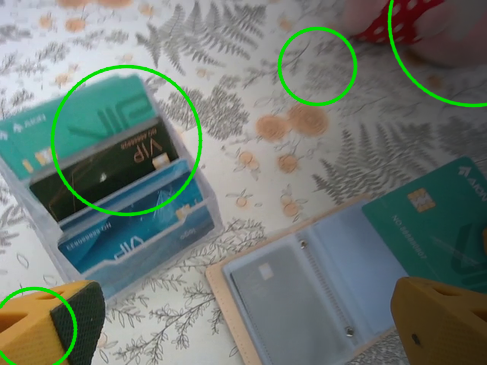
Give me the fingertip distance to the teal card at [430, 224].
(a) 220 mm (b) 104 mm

b

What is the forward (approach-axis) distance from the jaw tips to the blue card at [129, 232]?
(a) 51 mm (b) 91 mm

b

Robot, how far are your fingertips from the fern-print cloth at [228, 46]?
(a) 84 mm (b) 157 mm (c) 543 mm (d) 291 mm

d

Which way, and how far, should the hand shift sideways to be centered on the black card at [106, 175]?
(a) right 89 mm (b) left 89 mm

b

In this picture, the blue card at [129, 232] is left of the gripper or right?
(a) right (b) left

b

